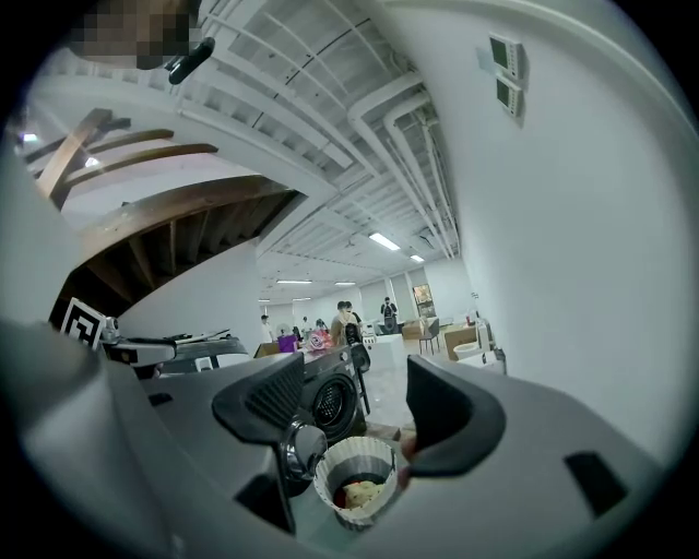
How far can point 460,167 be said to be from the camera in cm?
98.3

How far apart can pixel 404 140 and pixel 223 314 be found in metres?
2.579

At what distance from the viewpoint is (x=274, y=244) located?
2.442m

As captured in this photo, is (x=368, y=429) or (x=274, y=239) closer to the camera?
(x=368, y=429)

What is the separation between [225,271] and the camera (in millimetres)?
1857

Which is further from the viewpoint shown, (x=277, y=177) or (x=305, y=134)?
(x=277, y=177)

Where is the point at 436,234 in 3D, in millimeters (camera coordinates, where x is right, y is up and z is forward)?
(1588, 825, 2925)

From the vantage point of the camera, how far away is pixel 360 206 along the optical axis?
1978 millimetres

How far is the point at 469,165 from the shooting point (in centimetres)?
77.2

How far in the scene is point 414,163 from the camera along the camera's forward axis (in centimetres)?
121.4

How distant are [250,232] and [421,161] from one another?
7.585ft

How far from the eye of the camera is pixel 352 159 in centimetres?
129.5

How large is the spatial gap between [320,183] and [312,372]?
1594 millimetres

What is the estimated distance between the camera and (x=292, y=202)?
5.917 feet

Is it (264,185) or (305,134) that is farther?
(264,185)

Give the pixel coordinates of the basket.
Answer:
(356, 478)

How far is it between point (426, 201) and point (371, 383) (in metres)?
3.250

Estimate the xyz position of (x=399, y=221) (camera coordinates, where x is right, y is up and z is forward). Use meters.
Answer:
(0.862, 1.059, 2.970)
